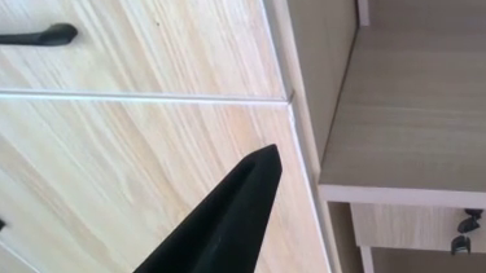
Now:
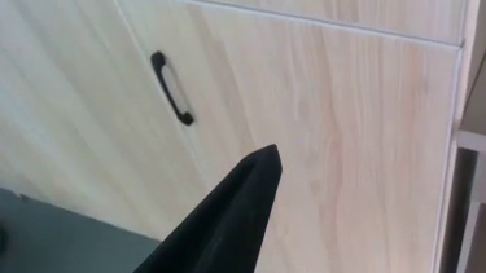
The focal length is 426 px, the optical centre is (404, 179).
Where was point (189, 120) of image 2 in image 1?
out of view
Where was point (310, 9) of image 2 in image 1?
[97, 84]
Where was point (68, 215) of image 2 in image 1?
out of view
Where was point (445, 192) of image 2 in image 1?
[327, 244]
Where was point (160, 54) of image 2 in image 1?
out of view
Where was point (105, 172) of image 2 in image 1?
out of view
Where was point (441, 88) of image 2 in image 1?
[283, 146]
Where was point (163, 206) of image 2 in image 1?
out of view
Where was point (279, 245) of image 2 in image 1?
out of view
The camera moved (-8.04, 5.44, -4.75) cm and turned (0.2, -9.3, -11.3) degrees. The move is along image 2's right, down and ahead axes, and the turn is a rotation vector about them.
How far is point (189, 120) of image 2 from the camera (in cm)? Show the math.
Same point in image 1: out of view, so can't triangulate
Depth ~ 62.1 cm
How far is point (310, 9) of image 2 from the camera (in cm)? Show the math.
Same point in image 1: (97, 84)
Lens distortion: small
Corrected for the turn = (97, 84) rotated by (-0.2, 9.3, 11.3) degrees = (213, 47)
Shift in x = 213 - 310 = -97 px
Pixels from centre = 213 - 404 = -191 px
Depth = (focal length * move right - pixels from centre * move ahead) / shift = (426 * (-8.04) - (-191) * (-4.75)) / (-97) = (-3425.04 - 907.25) / (-97) = -4332.29 / (-97) = 44.7 cm
